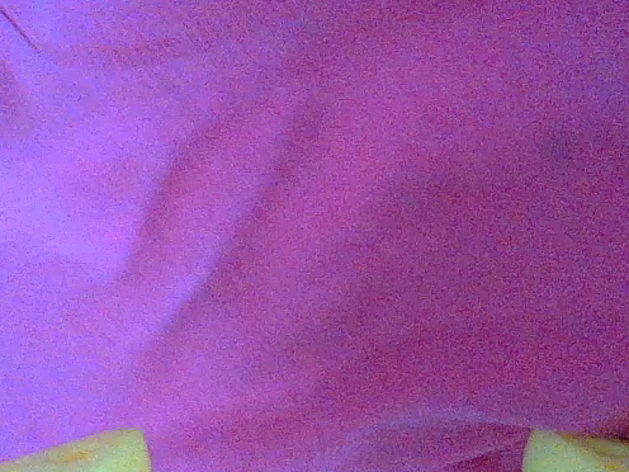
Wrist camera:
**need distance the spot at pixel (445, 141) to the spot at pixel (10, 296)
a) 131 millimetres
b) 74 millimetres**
a

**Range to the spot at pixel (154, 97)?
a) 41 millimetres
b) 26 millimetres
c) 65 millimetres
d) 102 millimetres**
d

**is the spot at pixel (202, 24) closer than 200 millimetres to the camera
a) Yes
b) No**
a

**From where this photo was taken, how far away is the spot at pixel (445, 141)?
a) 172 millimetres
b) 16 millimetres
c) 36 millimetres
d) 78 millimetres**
d

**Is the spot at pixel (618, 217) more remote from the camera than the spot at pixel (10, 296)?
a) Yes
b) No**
b

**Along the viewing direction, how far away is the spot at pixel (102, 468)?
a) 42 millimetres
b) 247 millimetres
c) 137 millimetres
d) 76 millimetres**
d

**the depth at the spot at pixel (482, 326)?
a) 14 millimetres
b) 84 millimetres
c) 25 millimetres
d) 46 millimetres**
b

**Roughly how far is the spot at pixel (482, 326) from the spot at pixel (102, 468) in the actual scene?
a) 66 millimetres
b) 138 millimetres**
a

